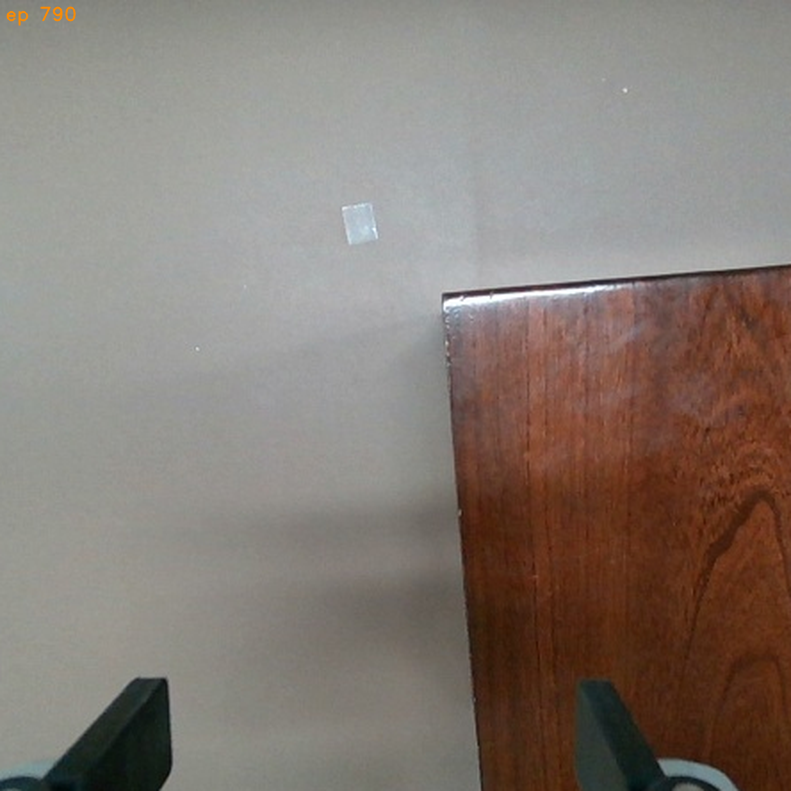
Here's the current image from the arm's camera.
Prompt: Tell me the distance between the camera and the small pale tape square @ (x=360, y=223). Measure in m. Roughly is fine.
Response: 0.54 meters

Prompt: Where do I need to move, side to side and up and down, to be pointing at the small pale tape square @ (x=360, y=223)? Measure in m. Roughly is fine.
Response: Left by 0.03 meters, then up by 0.20 meters

